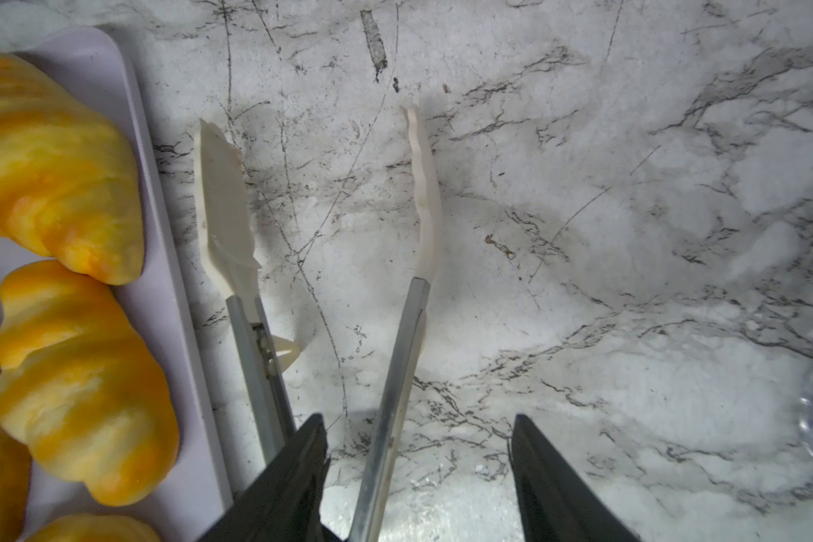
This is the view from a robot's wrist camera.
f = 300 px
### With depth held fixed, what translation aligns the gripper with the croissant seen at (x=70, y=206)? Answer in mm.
left: 173 / up: 42

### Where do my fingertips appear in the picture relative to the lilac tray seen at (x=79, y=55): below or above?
below

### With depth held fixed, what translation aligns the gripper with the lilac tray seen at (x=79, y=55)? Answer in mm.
left: 220 / up: 111

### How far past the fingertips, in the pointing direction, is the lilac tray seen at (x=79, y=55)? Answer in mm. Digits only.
174

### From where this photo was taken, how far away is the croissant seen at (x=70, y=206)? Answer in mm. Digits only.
151

